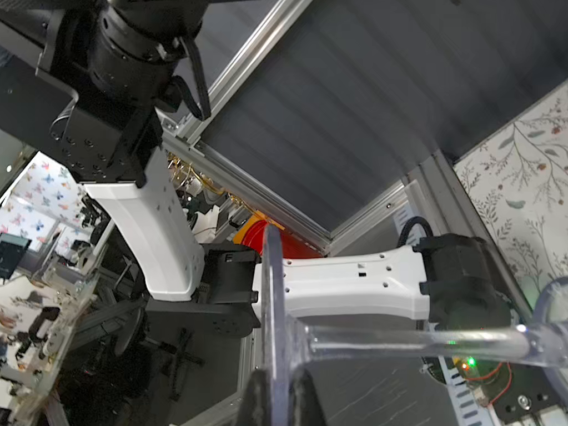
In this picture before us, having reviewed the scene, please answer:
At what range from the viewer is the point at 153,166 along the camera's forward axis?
33.1cm

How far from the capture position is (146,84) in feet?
0.823

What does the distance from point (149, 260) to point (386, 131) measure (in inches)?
18.05

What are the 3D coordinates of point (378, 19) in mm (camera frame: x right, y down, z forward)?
(141, -271, 536)

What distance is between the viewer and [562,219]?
0.472 meters

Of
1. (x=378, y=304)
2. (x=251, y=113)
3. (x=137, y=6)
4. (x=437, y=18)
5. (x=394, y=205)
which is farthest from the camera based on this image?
(x=394, y=205)

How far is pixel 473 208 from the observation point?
0.577 meters

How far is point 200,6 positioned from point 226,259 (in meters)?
0.314

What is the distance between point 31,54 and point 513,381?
53.8 centimetres

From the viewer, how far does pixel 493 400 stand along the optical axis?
43.6cm

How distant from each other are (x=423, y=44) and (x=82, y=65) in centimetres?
49.5

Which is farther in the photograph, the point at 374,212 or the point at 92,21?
the point at 374,212

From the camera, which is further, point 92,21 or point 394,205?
point 394,205

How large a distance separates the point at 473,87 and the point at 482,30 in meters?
0.089

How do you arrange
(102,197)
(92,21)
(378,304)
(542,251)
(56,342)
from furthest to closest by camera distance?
(56,342) → (542,251) → (378,304) → (102,197) → (92,21)

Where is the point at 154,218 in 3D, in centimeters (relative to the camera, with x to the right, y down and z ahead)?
(-12.2, 0.3, 35.0)

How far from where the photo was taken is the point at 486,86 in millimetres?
609

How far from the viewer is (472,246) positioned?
40.1 centimetres

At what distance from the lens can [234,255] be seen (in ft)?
1.550

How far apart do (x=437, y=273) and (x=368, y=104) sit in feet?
1.085

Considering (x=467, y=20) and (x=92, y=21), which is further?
(x=467, y=20)

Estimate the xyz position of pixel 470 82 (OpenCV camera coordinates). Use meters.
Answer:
(0.308, -0.204, 0.603)

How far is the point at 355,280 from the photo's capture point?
41.4cm
